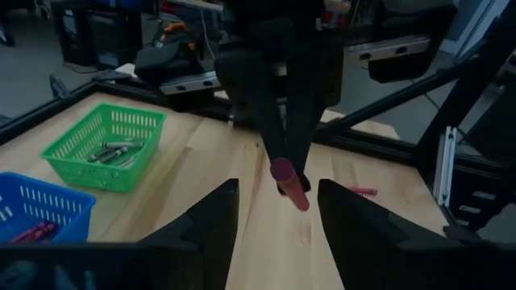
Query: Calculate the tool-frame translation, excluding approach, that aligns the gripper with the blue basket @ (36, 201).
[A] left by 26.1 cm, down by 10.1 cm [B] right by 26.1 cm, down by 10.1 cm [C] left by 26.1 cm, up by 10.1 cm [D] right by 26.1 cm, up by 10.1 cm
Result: [A] left by 26.1 cm, down by 10.1 cm
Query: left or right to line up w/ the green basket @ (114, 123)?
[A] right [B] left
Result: [B] left
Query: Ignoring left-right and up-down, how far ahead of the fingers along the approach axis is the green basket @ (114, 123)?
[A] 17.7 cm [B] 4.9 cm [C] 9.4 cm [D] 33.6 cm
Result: [D] 33.6 cm
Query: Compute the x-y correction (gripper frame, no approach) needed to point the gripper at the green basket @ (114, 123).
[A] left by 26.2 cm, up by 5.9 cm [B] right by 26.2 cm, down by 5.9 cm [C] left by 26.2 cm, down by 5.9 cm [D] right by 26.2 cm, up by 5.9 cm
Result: [C] left by 26.2 cm, down by 5.9 cm
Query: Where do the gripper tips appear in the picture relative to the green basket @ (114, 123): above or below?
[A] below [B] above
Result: [A] below
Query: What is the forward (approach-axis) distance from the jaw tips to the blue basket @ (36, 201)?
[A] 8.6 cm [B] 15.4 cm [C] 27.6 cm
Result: [B] 15.4 cm
